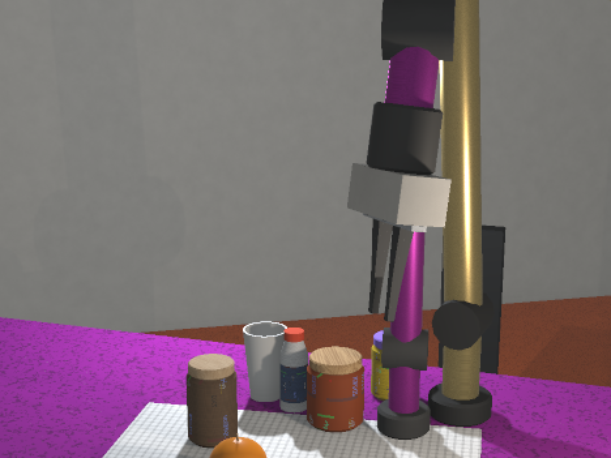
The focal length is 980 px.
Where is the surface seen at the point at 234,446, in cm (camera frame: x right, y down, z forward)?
(-8.8, 27.1, 122.2)

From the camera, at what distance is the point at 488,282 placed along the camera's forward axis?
2653 millimetres

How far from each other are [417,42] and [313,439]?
711 millimetres

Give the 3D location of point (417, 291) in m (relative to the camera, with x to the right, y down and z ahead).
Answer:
(0.154, 0.087, 1.351)

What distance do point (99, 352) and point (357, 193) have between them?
0.930 meters

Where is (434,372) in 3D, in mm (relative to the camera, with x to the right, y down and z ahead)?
(214, 240, 1629)

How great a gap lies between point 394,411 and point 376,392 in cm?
12.2

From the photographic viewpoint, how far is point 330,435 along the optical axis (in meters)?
1.404

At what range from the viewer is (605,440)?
4.546 ft

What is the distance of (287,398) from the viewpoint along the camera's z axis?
4.841 ft

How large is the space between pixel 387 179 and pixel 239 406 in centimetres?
72.7

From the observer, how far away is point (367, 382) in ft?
5.208

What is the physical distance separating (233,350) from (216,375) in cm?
39.1

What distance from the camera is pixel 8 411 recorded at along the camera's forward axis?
4.875 ft

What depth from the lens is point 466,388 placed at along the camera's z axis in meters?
1.431

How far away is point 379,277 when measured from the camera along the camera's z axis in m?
0.924

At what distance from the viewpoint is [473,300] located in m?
1.401
